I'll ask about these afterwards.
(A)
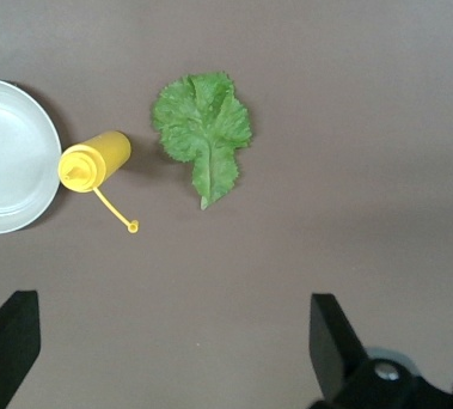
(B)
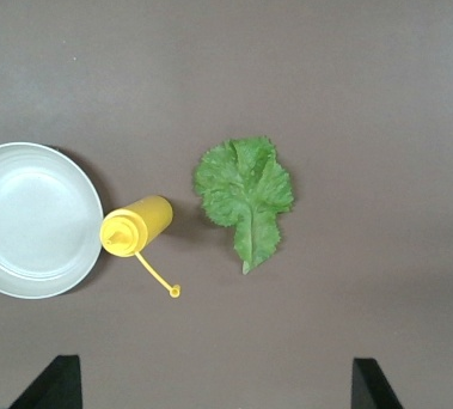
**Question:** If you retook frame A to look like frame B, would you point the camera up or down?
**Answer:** up

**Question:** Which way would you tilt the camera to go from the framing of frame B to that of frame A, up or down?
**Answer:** down

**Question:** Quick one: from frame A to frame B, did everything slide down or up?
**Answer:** down

